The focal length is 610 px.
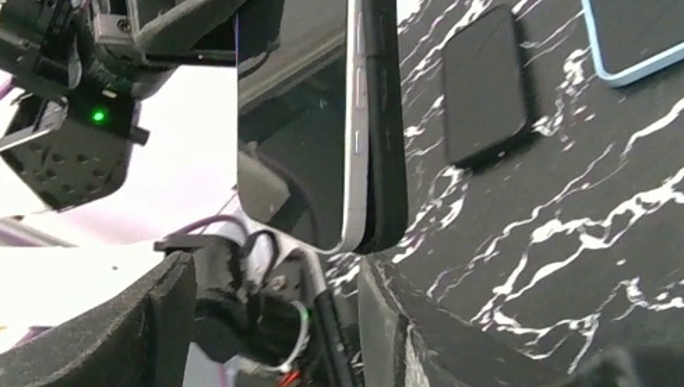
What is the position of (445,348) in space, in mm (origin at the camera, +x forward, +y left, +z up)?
(86, -14, -22)

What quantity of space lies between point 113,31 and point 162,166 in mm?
545

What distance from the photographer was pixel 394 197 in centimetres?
16.9

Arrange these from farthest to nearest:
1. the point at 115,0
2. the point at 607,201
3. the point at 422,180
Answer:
the point at 422,180, the point at 607,201, the point at 115,0

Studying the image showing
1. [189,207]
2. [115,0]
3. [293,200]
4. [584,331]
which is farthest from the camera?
[189,207]

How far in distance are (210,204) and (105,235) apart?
14.6 cm

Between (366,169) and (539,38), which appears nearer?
(366,169)

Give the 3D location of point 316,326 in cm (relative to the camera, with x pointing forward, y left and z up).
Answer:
(54.0, 2.4, -11.8)

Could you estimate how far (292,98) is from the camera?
7.33 inches

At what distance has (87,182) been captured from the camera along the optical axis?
35.8 cm

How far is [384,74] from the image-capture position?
0.529ft

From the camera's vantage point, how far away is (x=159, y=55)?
23.7 centimetres

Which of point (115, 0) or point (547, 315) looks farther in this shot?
point (547, 315)

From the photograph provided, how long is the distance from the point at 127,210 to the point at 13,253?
12.68 inches

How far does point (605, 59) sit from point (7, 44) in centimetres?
36.7

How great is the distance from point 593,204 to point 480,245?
0.085 meters

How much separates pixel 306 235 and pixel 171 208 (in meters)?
0.643

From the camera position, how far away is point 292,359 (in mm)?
526

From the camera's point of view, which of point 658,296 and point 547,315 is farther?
point 547,315

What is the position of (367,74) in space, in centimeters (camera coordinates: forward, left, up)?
(16.0, -0.6, 3.1)

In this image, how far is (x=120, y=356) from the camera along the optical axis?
84 millimetres

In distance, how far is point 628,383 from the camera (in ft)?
0.111

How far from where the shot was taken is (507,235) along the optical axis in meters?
0.430
